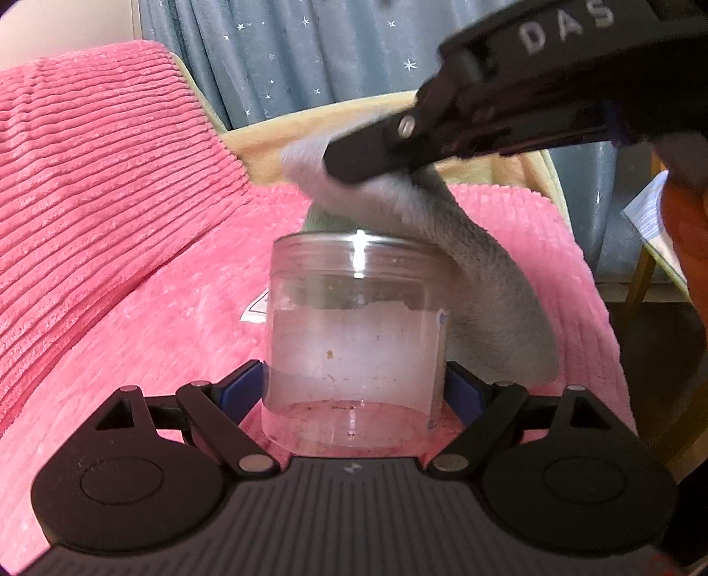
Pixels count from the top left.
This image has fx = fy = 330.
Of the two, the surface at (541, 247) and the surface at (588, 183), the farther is the surface at (588, 183).
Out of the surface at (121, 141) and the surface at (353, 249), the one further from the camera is the surface at (121, 141).
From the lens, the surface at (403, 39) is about 57.3 centimeters away.
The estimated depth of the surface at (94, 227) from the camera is 33.8 centimeters.
